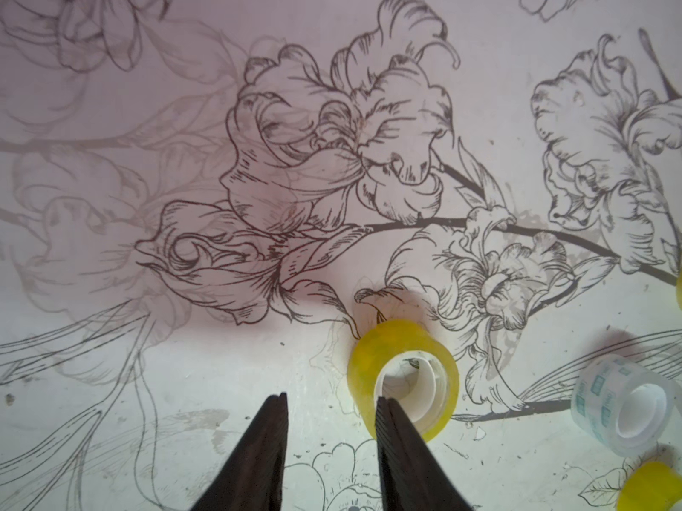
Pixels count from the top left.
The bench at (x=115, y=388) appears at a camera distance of 4.3 inches.
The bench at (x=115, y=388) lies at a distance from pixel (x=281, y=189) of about 3.8 inches.
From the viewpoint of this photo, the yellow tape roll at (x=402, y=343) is 4.7 inches away.
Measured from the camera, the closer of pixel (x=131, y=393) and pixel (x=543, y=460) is pixel (x=131, y=393).
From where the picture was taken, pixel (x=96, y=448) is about 4.4 inches away.
